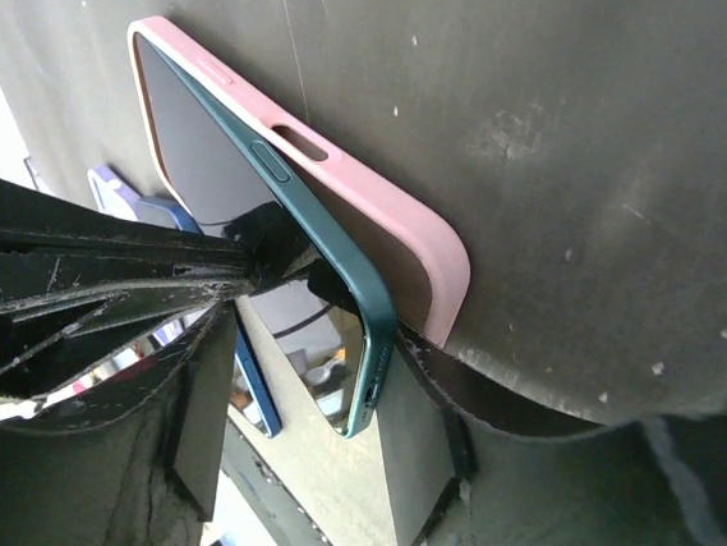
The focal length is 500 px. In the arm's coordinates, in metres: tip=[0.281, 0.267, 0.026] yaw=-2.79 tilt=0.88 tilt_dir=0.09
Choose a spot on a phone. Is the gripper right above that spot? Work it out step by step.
Phone: at (331, 315)
Spot straight below the gripper: (305, 311)
Offset right in the picture ≈ 0.016 m
Offset up in the picture ≈ 0.015 m
Picture right, in the arm's axes = (cos(yaw), sin(yaw)) = (cos(-2.79), sin(-2.79)) = (-0.939, -0.344)
Picture up, in the arm's axes = (-sin(yaw), cos(yaw)) = (0.344, -0.939)
Move = offset right × picture right + offset up × picture up = 0.016 × (-0.939, -0.344) + 0.015 × (0.344, -0.939) = (-0.010, -0.020) m
Target = tip + move = (0.281, 0.267) + (-0.010, -0.020) = (0.271, 0.247) m
Distance to move = √((-0.010)² + (-0.020)²) = 0.022 m
Lined up (within 0.02 m)? 0.022 ≥ 0.02, so no
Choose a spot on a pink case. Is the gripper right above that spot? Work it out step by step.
Pink case: at (322, 165)
Spot straight below the gripper: (305, 311)
Offset right in the picture ≈ 0.000 m
Offset up in the picture ≈ 0.048 m
Picture right, in the arm's axes = (cos(yaw), sin(yaw)) = (cos(-2.79), sin(-2.79)) = (-0.939, -0.344)
Picture up, in the arm's axes = (-sin(yaw), cos(yaw)) = (0.344, -0.939)
Move = offset right × picture right + offset up × picture up = 0.000 × (-0.939, -0.344) + 0.048 × (0.344, -0.939) = (0.017, -0.045) m
Target = tip + move = (0.281, 0.267) + (0.017, -0.045) = (0.298, 0.222) m
Distance to move = √(0.017² + (-0.045)²) = 0.048 m
Lined up (within 0.02 m)? 0.048 ≥ 0.02, so no
